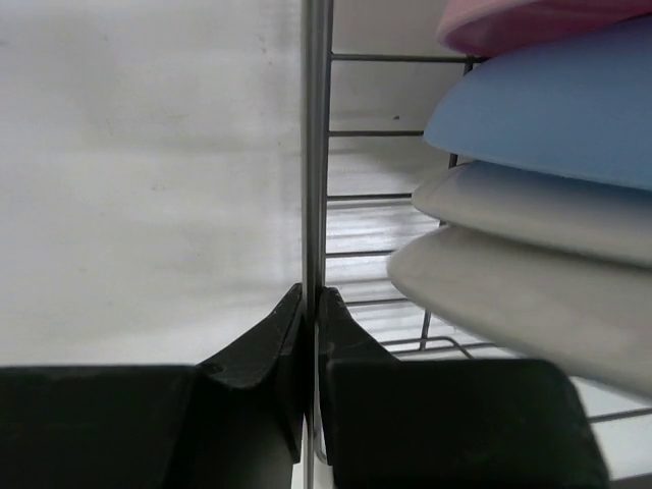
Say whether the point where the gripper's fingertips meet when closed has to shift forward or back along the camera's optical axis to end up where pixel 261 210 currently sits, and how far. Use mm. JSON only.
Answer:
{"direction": "forward", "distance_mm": 60}

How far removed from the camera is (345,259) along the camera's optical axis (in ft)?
0.77

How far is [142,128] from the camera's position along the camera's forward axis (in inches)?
7.07

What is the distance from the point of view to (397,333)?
0.27 metres

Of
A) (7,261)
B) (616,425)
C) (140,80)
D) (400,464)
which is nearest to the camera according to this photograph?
(400,464)

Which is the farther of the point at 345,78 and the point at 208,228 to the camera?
the point at 208,228

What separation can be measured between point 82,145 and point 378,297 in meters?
0.18

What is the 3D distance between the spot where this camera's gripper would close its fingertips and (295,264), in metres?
0.08

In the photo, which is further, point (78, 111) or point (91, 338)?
point (91, 338)

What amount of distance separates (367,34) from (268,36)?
0.145 feet

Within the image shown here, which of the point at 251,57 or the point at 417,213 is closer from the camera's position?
the point at 251,57

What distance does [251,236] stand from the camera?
0.22 m

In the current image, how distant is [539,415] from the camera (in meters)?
0.03

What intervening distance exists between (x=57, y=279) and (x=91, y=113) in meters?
0.09

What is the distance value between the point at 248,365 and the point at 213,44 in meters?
0.15

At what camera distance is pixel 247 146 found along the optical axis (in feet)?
0.63

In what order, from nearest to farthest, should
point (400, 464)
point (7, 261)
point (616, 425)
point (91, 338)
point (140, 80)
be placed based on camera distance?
point (400, 464) < point (140, 80) < point (7, 261) < point (91, 338) < point (616, 425)

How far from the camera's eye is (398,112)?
19.8 cm

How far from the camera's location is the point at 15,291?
0.674ft

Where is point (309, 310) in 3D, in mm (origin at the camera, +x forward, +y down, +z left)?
(129, 19, 6)

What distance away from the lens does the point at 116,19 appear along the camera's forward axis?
15.8 centimetres

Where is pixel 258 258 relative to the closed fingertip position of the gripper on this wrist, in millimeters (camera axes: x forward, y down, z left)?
(74, -12, 34)

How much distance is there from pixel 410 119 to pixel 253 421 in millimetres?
182

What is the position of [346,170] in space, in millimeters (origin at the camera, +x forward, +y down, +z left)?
(208, -41, -9)

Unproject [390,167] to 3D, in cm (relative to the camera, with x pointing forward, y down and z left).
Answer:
(21.2, -4.4, -3.3)

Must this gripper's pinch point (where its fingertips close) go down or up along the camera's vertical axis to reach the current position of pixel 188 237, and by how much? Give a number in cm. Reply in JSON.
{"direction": "up", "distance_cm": 2.3}

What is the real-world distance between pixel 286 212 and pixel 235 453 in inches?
6.64
